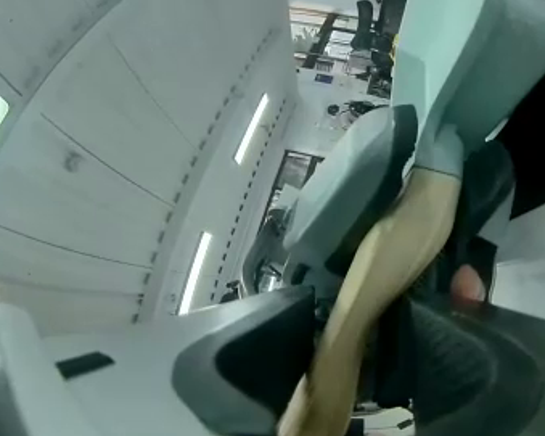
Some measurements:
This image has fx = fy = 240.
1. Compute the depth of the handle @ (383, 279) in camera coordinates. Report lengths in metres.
0.073
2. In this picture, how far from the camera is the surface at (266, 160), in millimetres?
4484
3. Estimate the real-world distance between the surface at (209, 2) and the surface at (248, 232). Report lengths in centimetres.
339.6
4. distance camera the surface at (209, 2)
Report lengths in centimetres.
206.4
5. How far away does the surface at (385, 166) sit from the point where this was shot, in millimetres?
62
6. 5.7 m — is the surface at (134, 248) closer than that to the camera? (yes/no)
Yes
